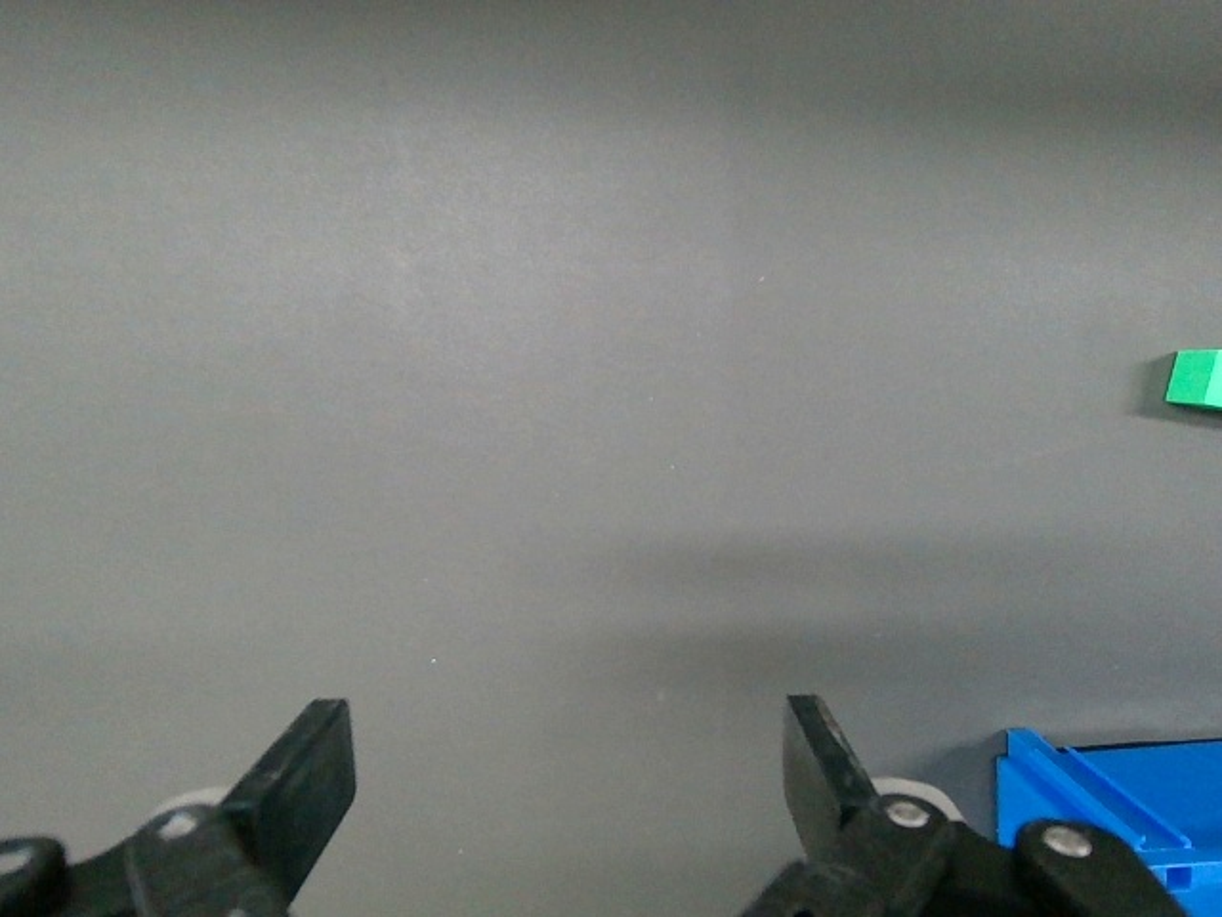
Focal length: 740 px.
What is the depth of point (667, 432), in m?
0.497
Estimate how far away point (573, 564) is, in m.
0.508
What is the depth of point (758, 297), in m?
0.487
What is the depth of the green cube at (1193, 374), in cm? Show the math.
True size ≈ 3.7 cm
Edges: (1193, 350), (1193, 405)
Apparent size = 405 − 350 = 55 px
Distance = focal length × true size ÷ apparent size = 740 × 3.7 ÷ 55 = 49.8 cm
